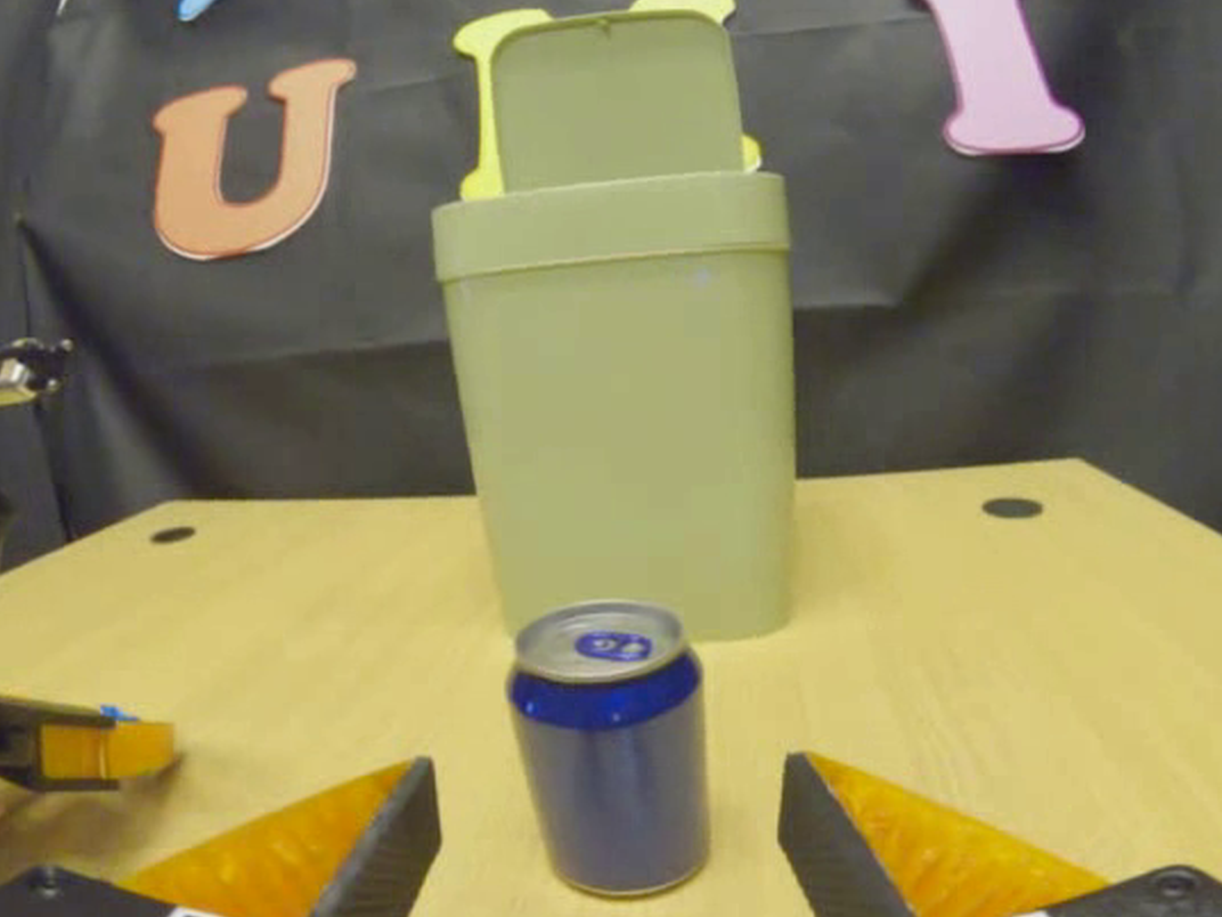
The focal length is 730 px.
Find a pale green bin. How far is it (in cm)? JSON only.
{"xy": [616, 283], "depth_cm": 37.6}
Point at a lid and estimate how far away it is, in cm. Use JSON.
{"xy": [707, 208], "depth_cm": 36.1}
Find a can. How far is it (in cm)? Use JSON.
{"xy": [605, 676], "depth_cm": 19.0}
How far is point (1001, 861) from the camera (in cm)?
9.1
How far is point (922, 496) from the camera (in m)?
0.664
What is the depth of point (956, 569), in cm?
48.7
